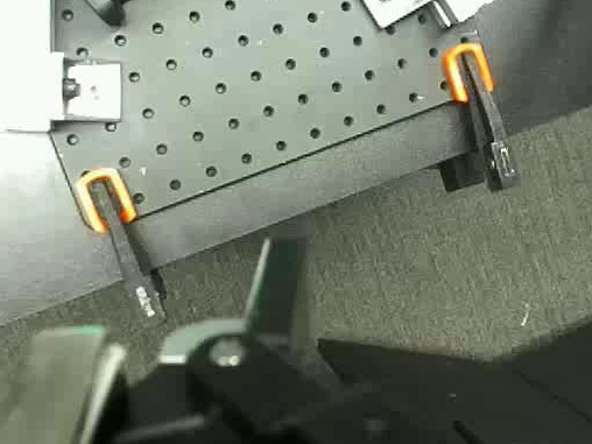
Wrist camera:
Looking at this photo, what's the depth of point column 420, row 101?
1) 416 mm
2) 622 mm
2
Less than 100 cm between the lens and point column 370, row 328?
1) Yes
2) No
2
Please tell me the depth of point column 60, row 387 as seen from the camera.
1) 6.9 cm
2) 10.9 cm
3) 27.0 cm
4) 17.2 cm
2
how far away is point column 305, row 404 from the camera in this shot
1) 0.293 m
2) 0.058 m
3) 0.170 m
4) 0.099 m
4
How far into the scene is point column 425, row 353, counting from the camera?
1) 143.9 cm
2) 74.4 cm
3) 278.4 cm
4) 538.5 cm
1
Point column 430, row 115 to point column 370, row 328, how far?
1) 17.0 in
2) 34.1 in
2
